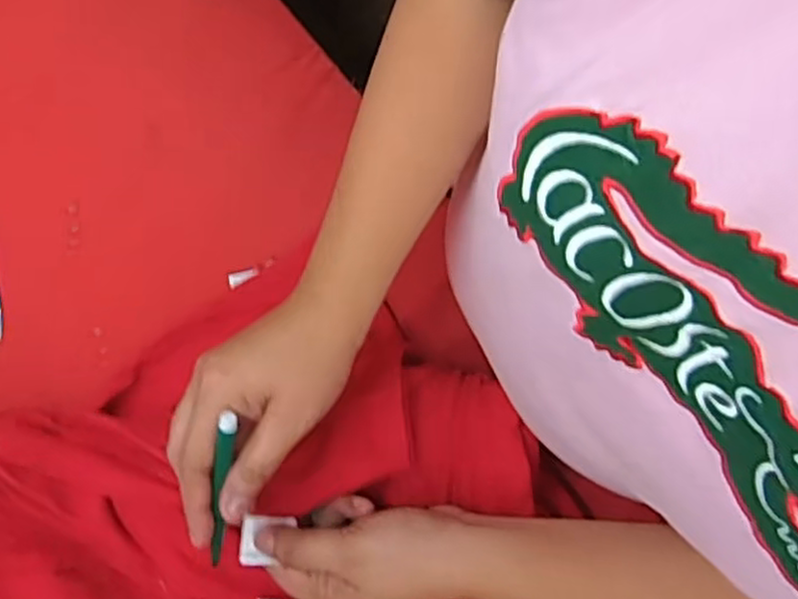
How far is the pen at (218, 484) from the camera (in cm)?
41.9
